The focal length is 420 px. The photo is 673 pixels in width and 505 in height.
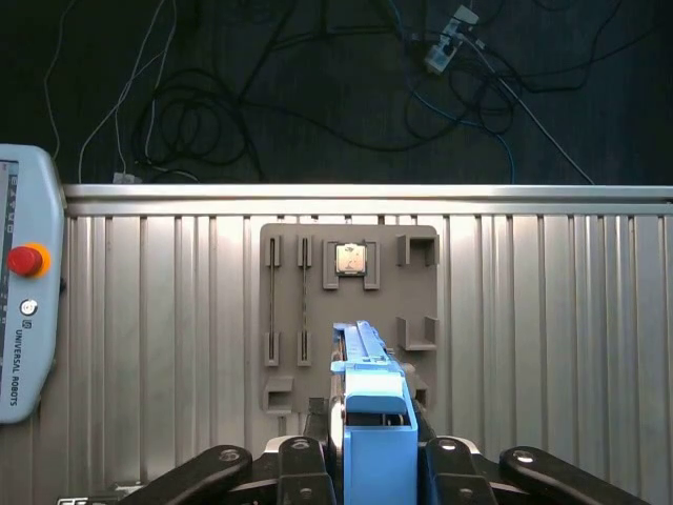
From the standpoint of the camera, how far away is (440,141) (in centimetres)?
131.7

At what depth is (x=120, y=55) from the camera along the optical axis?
4.185 ft

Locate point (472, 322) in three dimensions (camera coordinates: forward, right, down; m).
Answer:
(0.499, 0.164, 0.078)

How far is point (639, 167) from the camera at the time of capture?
1.327 metres

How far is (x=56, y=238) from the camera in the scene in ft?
1.457

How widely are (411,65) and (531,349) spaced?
42.81 inches

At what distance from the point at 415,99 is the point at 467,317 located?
100.2 cm

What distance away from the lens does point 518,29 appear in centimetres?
132.9

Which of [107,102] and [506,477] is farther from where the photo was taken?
[107,102]

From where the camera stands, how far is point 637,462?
502mm

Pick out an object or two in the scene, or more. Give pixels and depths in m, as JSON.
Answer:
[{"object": "disk", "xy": [373, 416], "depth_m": 0.118}, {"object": "ribbed table", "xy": [158, 316], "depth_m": 0.480}, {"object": "grey fixture plate", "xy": [321, 316], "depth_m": 0.479}]

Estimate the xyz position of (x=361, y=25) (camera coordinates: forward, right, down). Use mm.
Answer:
(1309, 79, -733)

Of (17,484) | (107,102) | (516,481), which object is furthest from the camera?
(107,102)

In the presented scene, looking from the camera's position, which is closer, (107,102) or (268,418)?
(268,418)

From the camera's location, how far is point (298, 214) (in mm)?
492

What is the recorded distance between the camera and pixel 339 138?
1.300 meters

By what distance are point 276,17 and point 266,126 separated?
0.349 metres

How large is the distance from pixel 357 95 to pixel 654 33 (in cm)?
98.4
